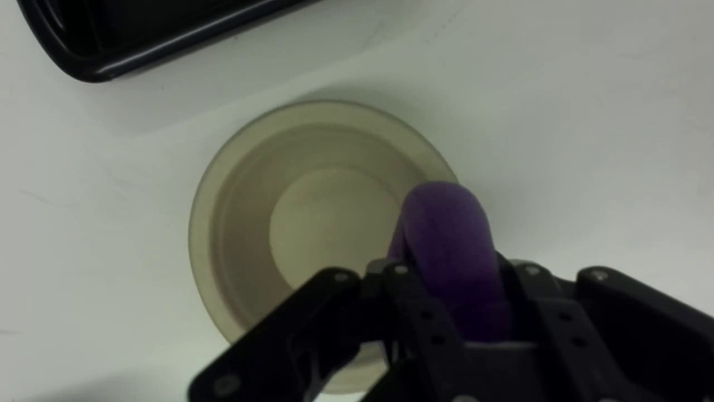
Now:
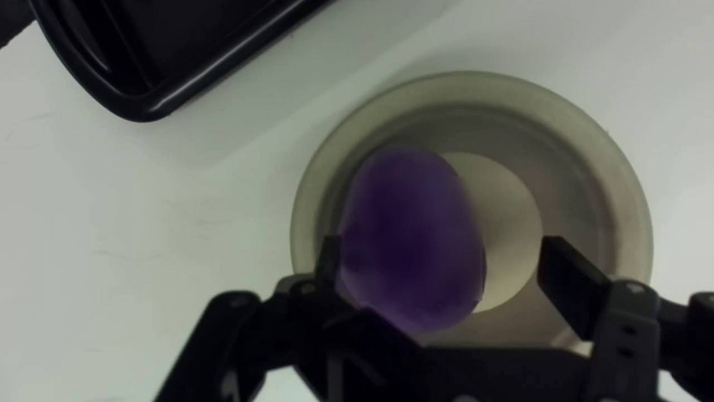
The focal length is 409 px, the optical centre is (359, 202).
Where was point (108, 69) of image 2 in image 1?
[63, 27]
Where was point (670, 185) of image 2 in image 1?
[516, 234]
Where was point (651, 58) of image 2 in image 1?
[518, 128]
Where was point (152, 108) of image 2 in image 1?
[94, 71]
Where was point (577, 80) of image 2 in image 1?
[459, 132]
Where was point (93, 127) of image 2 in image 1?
[41, 75]
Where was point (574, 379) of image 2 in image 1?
on the gripper
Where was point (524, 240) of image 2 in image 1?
hidden
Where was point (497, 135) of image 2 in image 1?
[383, 163]
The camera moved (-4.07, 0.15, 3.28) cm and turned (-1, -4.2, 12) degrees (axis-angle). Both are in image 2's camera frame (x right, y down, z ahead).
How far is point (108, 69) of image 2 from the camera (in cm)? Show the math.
In image 1: (63, 27)
Lens distortion: small
Corrected for the turn = (63, 27) rotated by (1, 4.2, -12) degrees = (76, 87)
Parallax in x = 76 - 108 = -32 px
Pixels from centre = 76 - 359 = -283 px
Depth = (focal length * move right - pixels from centre * move ahead) / parallax = (409 * (-4.07) - (-283) * 3.28) / (-32) = (-1664.63 - (-928.24)) / (-32) = -736.39 / (-32) = 23.0 cm
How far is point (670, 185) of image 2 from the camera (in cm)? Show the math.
In image 1: (516, 234)
Lens distortion: small
Corrected for the turn = (516, 234) rotated by (1, 4.2, -12) degrees = (554, 190)
Parallax in x = 554 - 670 = -116 px
Pixels from centre = 554 - 359 = 195 px
Depth = (focal length * move right - pixels from centre * move ahead) / parallax = (409 * (-4.07) - 195 * 3.28) / (-116) = (-1664.63 - 639.6) / (-116) = -2304.23 / (-116) = 19.9 cm
